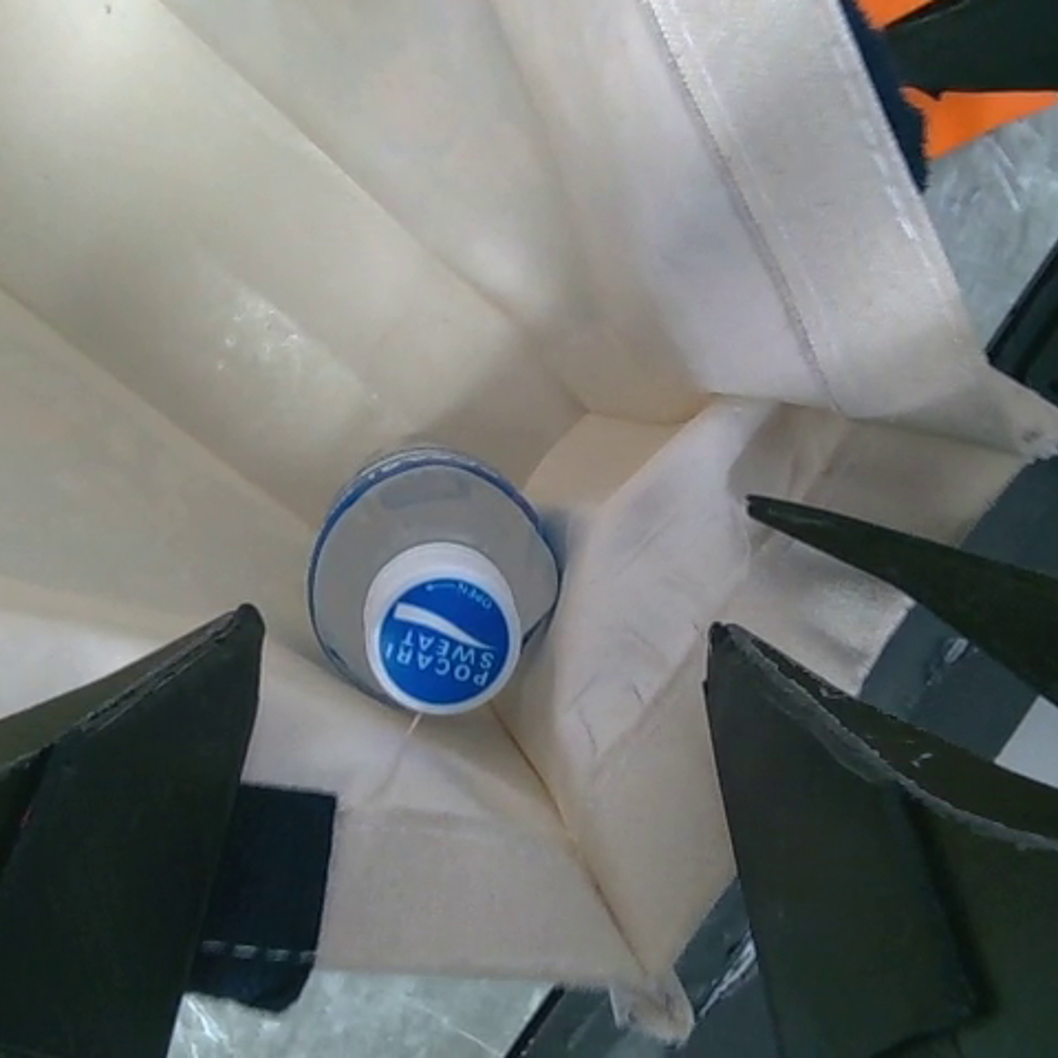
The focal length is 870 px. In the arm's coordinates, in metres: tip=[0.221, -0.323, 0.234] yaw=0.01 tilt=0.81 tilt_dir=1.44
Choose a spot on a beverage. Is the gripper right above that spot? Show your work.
Beverage: at (441, 624)
Spot straight below the gripper: (475, 620)
Gap right in the picture ≈ -0.007 m
Gap up in the picture ≈ -0.001 m
Picture right, in the arm's axes = (cos(yaw), sin(yaw)) = (cos(0.01), sin(0.01)) = (1.000, 0.010)
Picture up, in the arm's axes = (-sin(yaw), cos(yaw)) = (-0.010, 1.000)
Move = gap right × picture right + gap up × picture up = -0.007 × (1.000, 0.010) + (-0.001) × (-0.010, 1.000) = (-0.007, -0.001) m
New position = tip + move = (0.221, -0.323) + (-0.007, -0.001) = (0.214, -0.324) m
Distance to move = √((-0.007)² + (-0.001)²) = 0.007 m
Lined up (within 0.02 m)? 0.007 < 0.02, so yes
